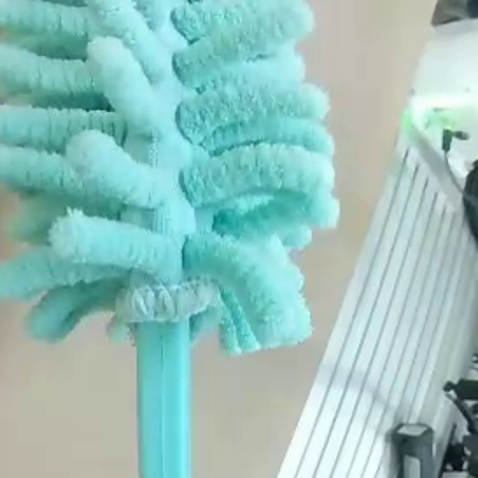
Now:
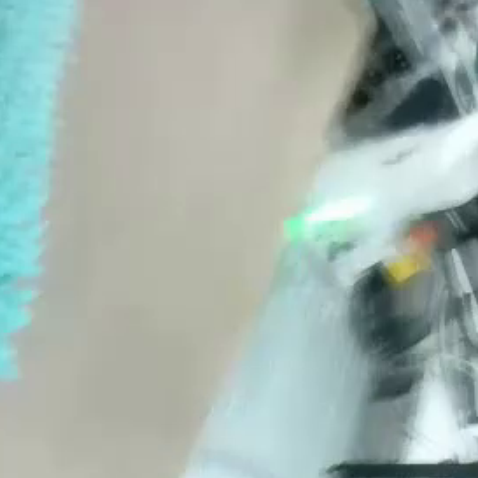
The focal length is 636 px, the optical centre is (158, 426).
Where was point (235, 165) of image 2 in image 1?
[346, 53]
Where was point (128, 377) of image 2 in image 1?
hidden
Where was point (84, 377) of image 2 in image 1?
hidden
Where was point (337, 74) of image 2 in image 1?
out of view
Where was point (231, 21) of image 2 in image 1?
out of view
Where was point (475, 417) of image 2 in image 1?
out of view
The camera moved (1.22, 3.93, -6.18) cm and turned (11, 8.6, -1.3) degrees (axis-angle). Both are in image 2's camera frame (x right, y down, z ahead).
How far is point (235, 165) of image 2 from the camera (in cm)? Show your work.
Match in image 1: (346, 53)
Lens distortion: too large to triangulate
Depth ≈ 53.3 cm
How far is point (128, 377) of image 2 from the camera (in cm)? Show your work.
Match in image 1: hidden, so can't triangulate
Depth ≈ 43.8 cm
